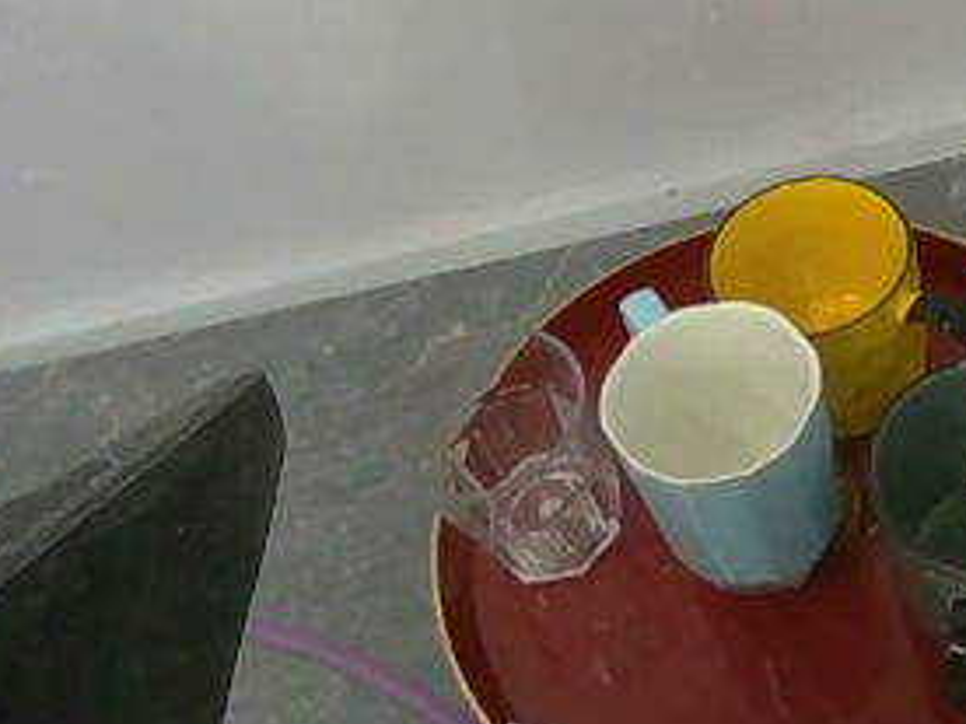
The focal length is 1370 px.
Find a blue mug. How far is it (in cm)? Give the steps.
Location: (708, 403)
Endpoints: (721, 302), (721, 585)
Size in pixels = 585 - 302 = 283 px
Physical size ≈ 11.2 cm
Depth = focal length × physical size / size in pixels = 1370 × 11.2 / 283 = 54.2 cm
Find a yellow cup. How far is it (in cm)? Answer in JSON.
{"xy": [817, 253], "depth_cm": 60.2}
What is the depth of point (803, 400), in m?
0.50
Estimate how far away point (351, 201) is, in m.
0.75
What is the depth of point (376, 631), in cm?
60.7
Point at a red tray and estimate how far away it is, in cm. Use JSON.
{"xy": [778, 718], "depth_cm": 53.2}
